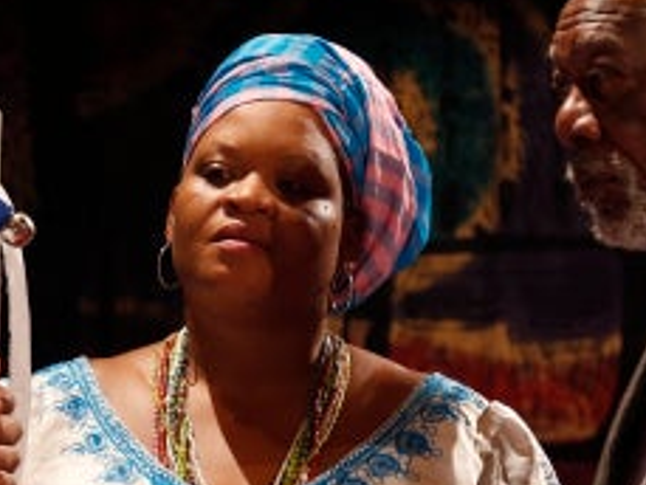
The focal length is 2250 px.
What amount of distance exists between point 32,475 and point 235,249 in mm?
341

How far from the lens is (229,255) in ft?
8.02

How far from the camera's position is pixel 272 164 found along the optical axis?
2494mm

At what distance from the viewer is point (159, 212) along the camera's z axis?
497 cm

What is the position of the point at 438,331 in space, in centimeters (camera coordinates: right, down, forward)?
(25, 20, 494)

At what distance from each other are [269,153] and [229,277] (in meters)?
0.15

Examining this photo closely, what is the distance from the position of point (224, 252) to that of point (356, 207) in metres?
0.22

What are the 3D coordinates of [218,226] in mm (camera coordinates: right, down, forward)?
(-114, -17, 2459)

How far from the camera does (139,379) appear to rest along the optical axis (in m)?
2.59

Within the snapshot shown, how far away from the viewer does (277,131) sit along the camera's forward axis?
8.22 feet

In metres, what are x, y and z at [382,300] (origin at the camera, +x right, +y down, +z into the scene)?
(0.13, 0.13, 4.94)

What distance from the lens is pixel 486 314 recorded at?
4931 mm

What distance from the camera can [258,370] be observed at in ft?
8.34

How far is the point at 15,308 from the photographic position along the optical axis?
218 centimetres

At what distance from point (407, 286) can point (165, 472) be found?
250 centimetres

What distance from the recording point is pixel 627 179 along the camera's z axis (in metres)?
2.14
